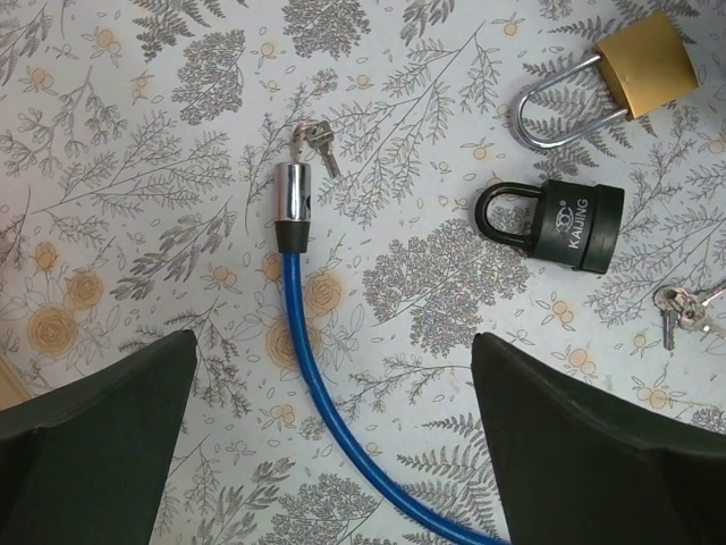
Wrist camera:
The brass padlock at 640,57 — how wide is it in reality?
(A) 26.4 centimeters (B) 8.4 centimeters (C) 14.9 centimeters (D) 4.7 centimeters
(D) 4.7 centimeters
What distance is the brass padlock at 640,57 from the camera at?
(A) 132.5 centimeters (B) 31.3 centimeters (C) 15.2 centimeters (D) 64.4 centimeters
(B) 31.3 centimeters
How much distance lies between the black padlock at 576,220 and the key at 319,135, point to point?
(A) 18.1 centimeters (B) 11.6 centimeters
(A) 18.1 centimeters
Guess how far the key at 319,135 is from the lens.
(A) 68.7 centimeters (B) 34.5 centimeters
(B) 34.5 centimeters
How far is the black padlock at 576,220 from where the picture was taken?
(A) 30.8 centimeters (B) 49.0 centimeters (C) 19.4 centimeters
(A) 30.8 centimeters
